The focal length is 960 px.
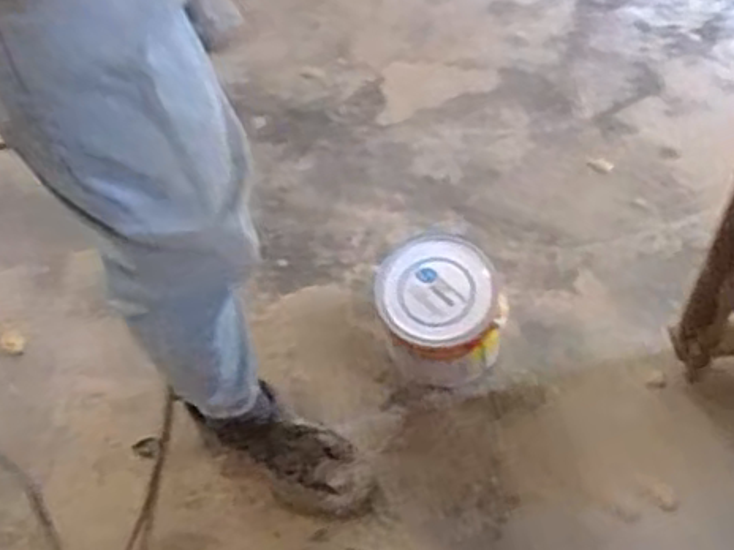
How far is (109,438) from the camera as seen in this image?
1.298m

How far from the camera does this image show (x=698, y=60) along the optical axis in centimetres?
151.3

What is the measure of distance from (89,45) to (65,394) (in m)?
0.798

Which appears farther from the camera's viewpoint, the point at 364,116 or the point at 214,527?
the point at 364,116

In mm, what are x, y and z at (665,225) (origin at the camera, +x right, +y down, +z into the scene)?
(433, -72, 1373)

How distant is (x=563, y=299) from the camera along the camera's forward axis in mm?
1351

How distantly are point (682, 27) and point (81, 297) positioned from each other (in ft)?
3.398

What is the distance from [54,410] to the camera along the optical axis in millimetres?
1344

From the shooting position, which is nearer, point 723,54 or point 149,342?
point 149,342

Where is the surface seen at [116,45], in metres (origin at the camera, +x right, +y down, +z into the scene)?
(-0.167, -0.154, 0.669)

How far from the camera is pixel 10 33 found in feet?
2.080

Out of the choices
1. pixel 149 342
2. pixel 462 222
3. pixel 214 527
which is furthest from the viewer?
pixel 462 222

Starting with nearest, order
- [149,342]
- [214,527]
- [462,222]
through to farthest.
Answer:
1. [149,342]
2. [214,527]
3. [462,222]

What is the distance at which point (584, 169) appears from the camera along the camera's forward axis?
1.436m

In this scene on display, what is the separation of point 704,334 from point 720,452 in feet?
0.659

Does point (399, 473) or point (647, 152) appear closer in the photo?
point (399, 473)

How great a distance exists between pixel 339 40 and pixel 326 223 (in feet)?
1.168

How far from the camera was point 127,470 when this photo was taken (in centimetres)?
127.4

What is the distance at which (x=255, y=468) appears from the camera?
1.263 m

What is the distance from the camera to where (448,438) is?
126.2 cm

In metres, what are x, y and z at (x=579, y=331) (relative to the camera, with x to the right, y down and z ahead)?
(0.298, 0.079, 1.328)

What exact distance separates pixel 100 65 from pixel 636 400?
2.843 feet

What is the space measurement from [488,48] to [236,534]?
33.72 inches
